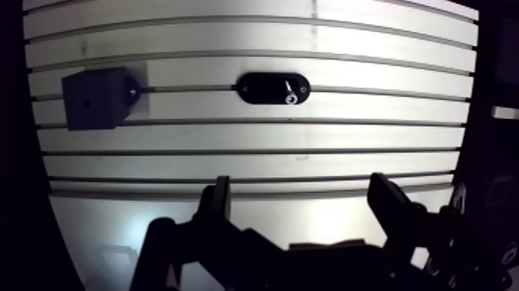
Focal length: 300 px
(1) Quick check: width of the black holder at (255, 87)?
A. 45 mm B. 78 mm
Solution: A.
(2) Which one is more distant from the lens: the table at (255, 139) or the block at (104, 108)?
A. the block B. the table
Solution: B.
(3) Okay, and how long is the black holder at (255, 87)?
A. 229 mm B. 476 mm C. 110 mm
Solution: C.
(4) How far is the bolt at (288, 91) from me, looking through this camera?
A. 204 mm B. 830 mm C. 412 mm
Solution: C.
